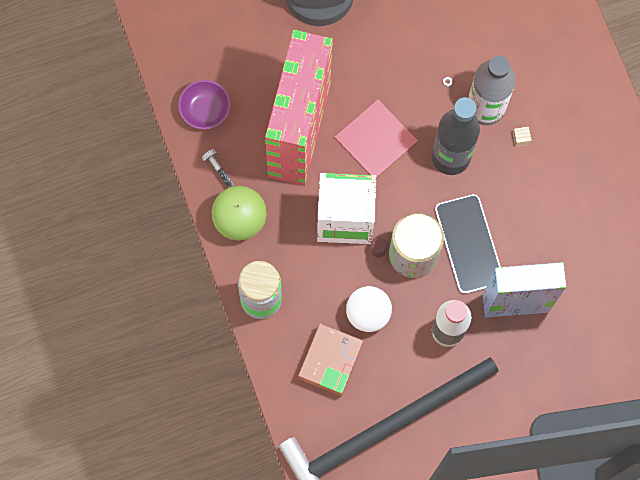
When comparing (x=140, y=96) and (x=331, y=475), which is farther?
(x=140, y=96)

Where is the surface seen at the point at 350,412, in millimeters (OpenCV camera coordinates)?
(45, 252, 2495)

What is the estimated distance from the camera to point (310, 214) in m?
2.568

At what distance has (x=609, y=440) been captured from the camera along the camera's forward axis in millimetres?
2125

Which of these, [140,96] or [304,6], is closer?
[304,6]

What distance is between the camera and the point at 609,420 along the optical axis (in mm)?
2486

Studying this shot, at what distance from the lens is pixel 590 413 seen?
97.96 inches

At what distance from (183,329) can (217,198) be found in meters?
0.671

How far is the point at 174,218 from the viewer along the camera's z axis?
3190 mm

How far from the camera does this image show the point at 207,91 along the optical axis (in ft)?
8.548

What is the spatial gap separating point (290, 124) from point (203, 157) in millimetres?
228

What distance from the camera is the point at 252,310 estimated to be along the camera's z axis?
247.2 cm

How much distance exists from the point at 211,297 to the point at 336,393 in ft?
2.319

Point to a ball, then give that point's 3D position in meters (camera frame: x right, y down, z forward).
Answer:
[368, 309], at (0.070, 0.100, 2.466)

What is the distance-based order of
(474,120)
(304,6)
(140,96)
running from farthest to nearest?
(140,96) → (304,6) → (474,120)

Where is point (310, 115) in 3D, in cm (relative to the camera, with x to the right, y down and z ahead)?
(-1.3, -17.5, 239.3)

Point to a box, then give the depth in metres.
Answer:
(298, 107), 2.396 metres

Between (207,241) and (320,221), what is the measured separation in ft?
0.678

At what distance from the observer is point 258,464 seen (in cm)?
307.9
